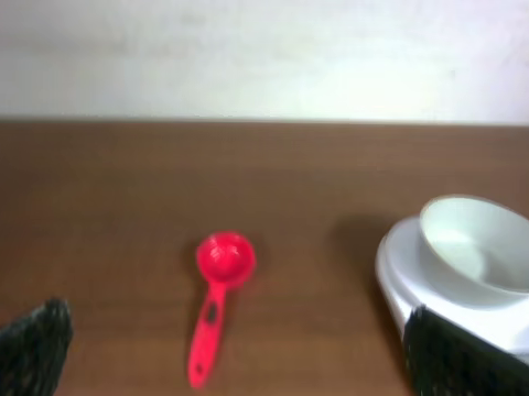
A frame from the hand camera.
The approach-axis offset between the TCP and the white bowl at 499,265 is 21.7 cm.
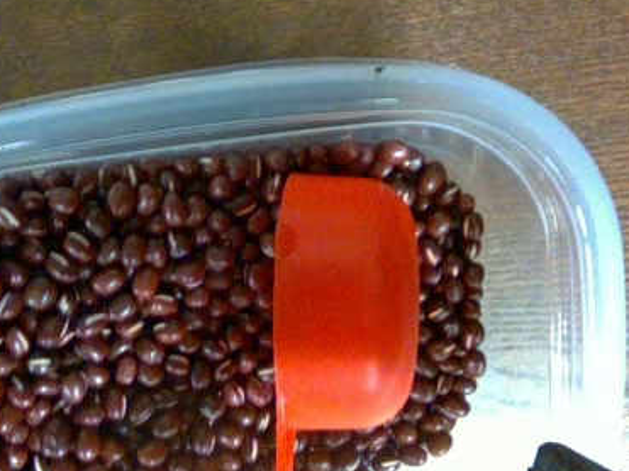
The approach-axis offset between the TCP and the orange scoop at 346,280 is 2.3 cm.
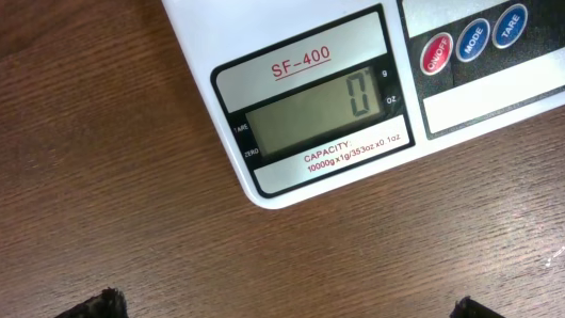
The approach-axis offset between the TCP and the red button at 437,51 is 7.3 cm.
